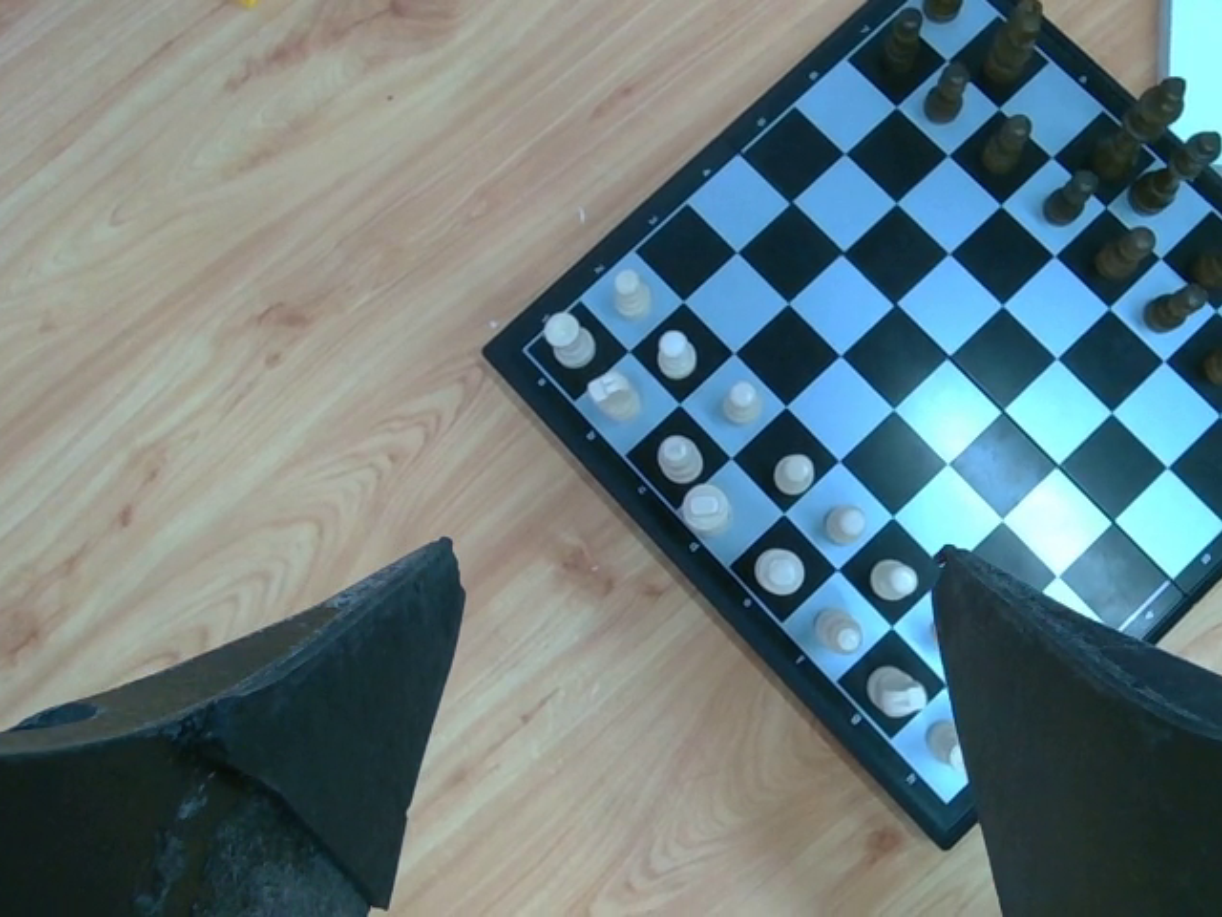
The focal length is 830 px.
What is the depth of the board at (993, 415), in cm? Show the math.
Actual size: about 27.9 cm
Edges: (718, 137), (1185, 610)
Size in the image = sqrt((1185 - 718)^2 + (610 - 137)^2) = 665 px
Distance = focal length * actual size / size in the image = 830 * 27.9 / 665 = 34.8 cm
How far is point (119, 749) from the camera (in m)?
0.062
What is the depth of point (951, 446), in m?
0.342
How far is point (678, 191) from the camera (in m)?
0.361
